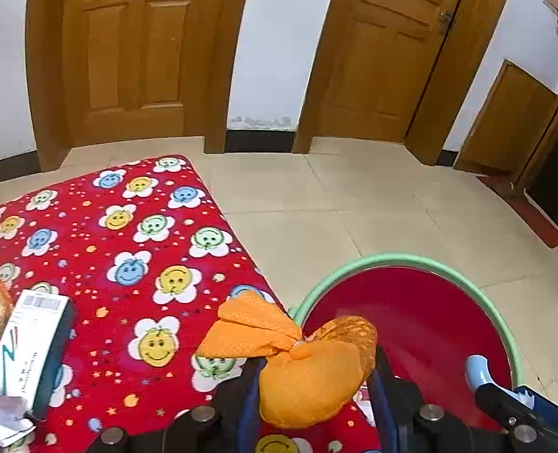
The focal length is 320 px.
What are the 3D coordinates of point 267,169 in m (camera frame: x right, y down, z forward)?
(-0.059, -0.269, 1.485)

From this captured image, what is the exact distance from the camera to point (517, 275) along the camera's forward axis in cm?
120.4

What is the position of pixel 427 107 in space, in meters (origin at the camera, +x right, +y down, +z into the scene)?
(0.926, -0.806, 1.799)

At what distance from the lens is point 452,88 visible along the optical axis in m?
1.597

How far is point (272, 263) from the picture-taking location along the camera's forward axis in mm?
1043

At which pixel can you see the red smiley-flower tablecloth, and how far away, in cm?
[119,240], 26.0 cm

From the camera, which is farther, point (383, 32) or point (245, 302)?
point (383, 32)

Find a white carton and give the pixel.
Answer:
(34, 344)

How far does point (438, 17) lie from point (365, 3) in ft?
1.671

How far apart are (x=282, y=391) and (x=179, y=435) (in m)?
0.042

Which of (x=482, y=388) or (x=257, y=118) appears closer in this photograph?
(x=482, y=388)

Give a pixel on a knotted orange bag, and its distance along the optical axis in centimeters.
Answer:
[310, 380], 9.4 centimeters

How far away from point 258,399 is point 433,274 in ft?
0.963

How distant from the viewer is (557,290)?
45.95 inches

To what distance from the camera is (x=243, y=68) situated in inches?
50.32

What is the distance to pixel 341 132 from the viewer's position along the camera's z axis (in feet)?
6.188

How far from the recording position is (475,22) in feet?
4.285

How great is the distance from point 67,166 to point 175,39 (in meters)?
0.797

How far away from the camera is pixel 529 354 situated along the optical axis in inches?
33.23
